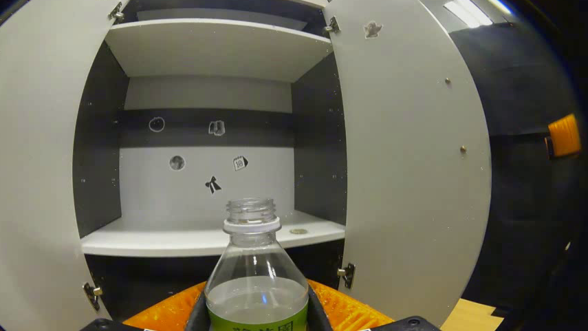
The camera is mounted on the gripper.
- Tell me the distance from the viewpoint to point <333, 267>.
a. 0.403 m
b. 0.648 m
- a
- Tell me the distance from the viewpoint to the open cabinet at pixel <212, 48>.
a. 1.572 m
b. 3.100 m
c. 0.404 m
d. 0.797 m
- c
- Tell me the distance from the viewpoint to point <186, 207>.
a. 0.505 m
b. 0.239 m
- a
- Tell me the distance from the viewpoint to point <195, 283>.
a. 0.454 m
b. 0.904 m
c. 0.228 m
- a
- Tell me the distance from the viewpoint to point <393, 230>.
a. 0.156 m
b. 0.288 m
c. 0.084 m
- b
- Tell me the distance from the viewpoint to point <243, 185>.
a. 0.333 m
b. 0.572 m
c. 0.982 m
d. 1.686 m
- b
